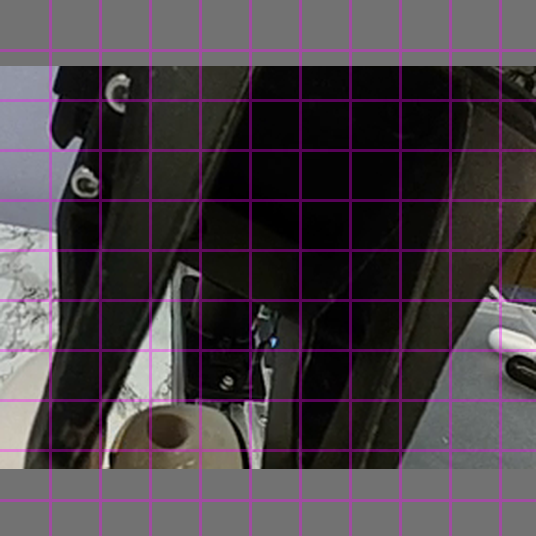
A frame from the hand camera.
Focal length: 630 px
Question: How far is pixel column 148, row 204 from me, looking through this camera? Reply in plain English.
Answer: I'd estimate 2.8 inches.

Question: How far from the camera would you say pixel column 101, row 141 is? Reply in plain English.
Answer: 4.5 inches from the camera.

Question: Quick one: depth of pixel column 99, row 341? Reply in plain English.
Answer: 2.6 inches or so.

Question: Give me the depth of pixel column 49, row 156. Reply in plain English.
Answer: The depth is 28.0 inches.

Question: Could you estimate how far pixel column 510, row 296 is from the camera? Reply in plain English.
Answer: 35.7 inches or so.

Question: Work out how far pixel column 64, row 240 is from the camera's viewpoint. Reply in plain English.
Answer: Estimated at 4.3 inches.

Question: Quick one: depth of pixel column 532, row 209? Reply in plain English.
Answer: About 3.8 inches from the camera.

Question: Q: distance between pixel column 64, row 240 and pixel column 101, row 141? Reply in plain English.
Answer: It comes to 0.8 inches.

